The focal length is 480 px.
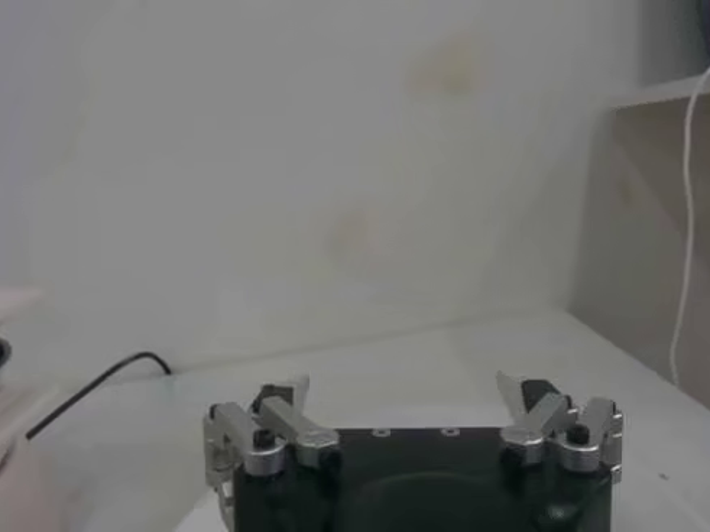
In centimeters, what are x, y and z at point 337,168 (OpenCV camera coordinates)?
(-1.9, -11.3, 55.9)

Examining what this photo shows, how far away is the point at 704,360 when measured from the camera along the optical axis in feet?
2.078

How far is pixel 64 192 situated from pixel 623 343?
721 mm

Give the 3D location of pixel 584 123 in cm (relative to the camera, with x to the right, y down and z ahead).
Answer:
(27.7, -17.1, 55.9)

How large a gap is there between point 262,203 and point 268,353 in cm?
18.7

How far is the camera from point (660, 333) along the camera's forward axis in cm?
62.5

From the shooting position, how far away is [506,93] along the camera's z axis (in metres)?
0.547

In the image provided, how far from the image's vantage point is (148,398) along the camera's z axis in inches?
21.85

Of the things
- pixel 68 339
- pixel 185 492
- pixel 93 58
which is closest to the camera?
pixel 185 492

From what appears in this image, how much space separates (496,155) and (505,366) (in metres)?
0.248

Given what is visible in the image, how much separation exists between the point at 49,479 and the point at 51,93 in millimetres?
398

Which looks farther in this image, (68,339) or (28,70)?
(68,339)

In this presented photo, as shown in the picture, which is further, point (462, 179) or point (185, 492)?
point (462, 179)

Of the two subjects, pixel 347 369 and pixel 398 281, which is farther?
pixel 398 281

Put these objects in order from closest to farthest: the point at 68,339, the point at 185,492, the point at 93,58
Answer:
the point at 185,492 → the point at 93,58 → the point at 68,339

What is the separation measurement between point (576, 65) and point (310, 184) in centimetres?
33.9

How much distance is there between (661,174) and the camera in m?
0.577

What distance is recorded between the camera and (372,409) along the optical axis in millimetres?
449

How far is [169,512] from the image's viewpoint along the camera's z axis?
1.194 feet

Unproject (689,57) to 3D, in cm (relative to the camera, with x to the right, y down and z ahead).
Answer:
(40.1, -25.1, 54.9)

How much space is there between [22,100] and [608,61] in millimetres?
655

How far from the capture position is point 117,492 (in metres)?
0.398

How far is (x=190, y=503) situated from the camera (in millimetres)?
368
